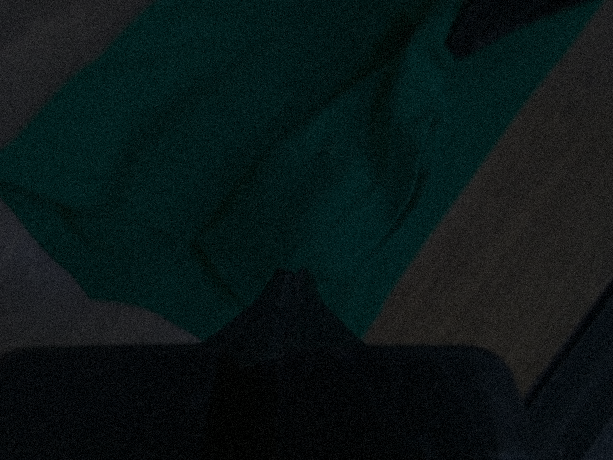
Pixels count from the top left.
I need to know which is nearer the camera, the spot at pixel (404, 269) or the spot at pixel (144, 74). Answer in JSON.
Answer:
{"value": "spot at pixel (144, 74)"}
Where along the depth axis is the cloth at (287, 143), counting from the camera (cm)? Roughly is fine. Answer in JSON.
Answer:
{"value_cm": 21}
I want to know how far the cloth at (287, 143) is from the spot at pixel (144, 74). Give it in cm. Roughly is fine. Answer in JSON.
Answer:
{"value_cm": 8}
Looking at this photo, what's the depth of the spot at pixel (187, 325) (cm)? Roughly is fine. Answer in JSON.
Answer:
{"value_cm": 22}
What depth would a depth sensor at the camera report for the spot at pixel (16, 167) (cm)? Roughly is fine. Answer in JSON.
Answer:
{"value_cm": 17}
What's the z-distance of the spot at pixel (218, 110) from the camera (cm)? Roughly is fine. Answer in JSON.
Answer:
{"value_cm": 20}
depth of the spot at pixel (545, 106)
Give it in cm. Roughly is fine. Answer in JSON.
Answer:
{"value_cm": 30}
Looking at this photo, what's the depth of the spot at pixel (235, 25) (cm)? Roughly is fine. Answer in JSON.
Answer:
{"value_cm": 20}
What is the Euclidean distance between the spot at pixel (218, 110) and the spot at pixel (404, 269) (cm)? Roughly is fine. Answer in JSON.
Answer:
{"value_cm": 17}
